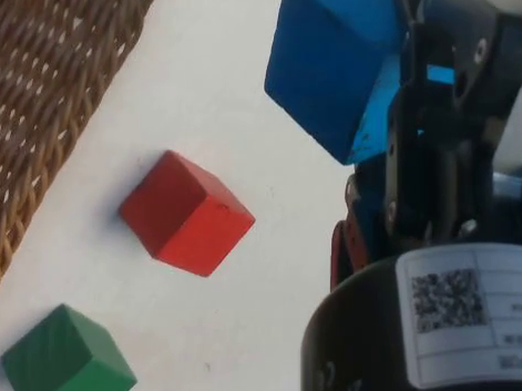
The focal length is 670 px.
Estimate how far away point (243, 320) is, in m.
0.558
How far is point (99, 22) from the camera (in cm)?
27.6
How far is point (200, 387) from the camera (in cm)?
57.2
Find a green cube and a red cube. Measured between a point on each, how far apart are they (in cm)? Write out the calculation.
Green cube: at (68, 368), depth ≈ 39.8 cm
Red cube: at (188, 220), depth ≈ 37.8 cm
Difference in the image plane ≈ 11.5 cm
Depth difference = 39.8 − 37.8 = 2.0 cm
Straight-line distance = √(difference in the image plane² + depth difference²) = √(11.5² + 2.0²) = 11.7 cm
